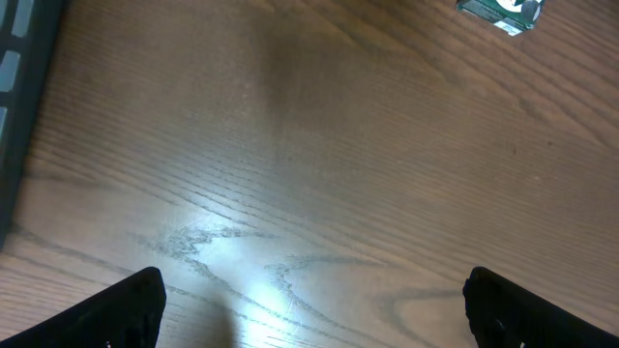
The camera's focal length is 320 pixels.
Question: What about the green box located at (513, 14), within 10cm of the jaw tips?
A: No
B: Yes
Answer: A

